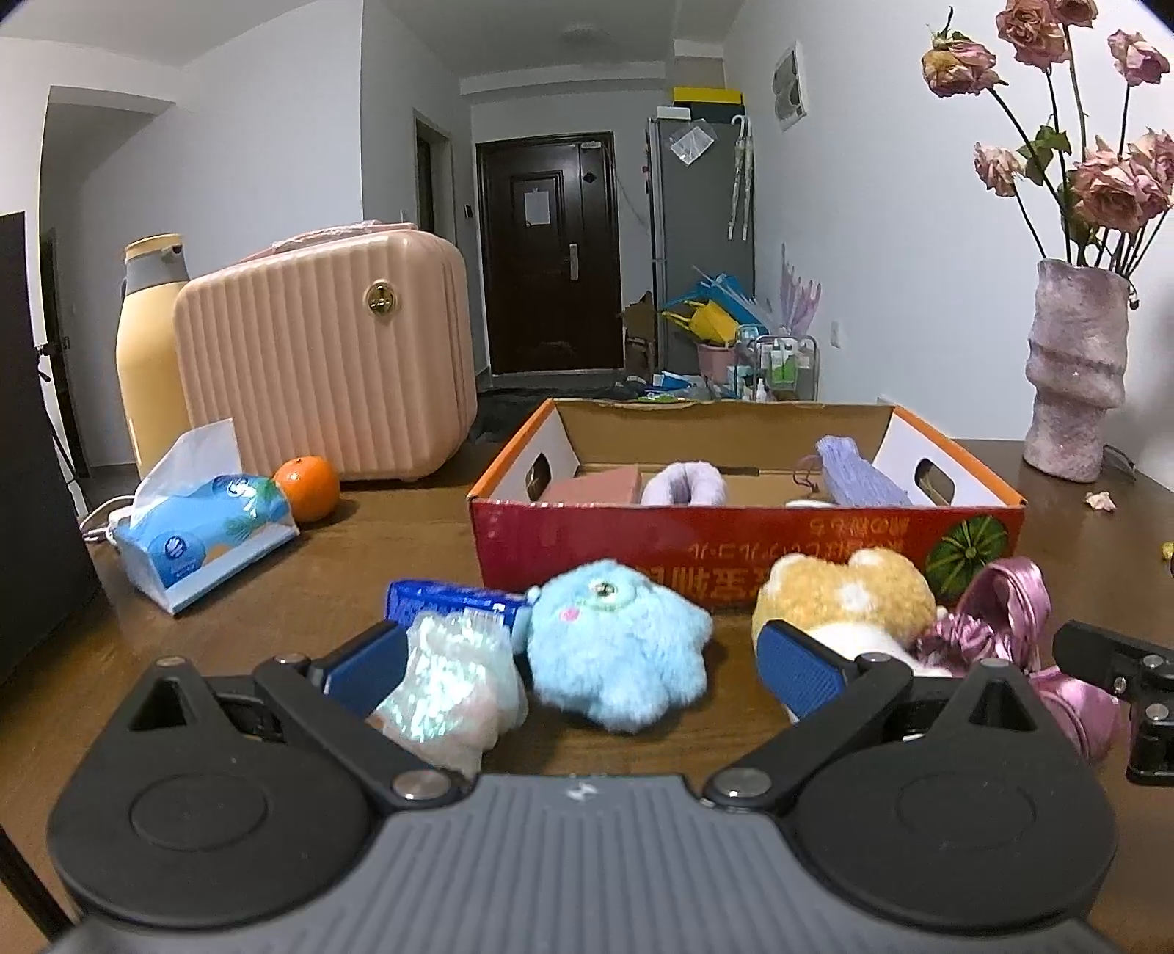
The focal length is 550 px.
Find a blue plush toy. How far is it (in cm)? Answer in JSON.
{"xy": [617, 665], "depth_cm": 22.4}
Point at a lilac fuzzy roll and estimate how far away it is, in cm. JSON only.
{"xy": [683, 481], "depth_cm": 35.8}
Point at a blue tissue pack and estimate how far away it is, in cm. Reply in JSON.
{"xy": [199, 533], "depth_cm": 32.2}
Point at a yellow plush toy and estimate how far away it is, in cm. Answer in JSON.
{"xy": [844, 599], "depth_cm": 21.6}
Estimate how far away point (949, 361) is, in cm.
103.0
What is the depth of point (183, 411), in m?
0.51
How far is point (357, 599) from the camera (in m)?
0.33
